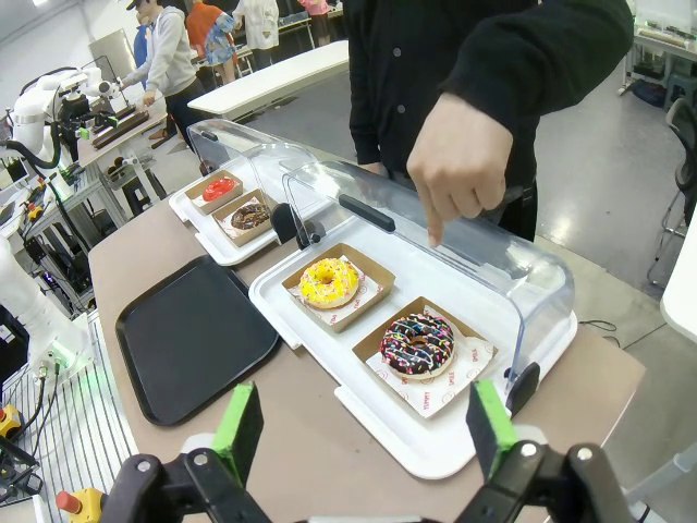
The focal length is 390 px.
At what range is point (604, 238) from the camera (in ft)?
5.376

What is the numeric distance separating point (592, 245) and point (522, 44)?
1.695m

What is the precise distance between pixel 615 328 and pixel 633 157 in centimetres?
150.2

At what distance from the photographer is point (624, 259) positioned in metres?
1.516

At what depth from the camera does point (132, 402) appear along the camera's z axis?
1.825 feet

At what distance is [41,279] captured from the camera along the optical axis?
1968 millimetres

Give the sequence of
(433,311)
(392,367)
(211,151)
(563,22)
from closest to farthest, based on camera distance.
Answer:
(563,22), (392,367), (433,311), (211,151)

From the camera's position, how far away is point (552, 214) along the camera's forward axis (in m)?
1.840

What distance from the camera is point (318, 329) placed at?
1.905 ft

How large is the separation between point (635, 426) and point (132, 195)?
3.202 metres

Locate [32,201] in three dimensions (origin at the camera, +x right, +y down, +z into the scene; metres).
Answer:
(-2.241, -0.486, 2.097)

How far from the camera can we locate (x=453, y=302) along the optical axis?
1.853 ft

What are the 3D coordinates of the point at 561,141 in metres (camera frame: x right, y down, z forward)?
(1.469, -0.891, 2.345)

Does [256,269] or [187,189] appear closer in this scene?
[256,269]

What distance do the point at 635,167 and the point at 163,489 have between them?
2.752 m

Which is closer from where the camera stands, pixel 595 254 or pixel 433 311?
pixel 433 311

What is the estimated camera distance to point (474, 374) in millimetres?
456

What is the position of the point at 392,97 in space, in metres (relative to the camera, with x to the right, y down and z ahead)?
(0.077, -0.306, 0.649)

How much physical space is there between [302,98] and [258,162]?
3.914m

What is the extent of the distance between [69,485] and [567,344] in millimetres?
959

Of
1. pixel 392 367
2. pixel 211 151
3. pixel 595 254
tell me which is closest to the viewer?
pixel 392 367

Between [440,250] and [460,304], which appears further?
[460,304]

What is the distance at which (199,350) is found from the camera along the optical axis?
2.007 ft
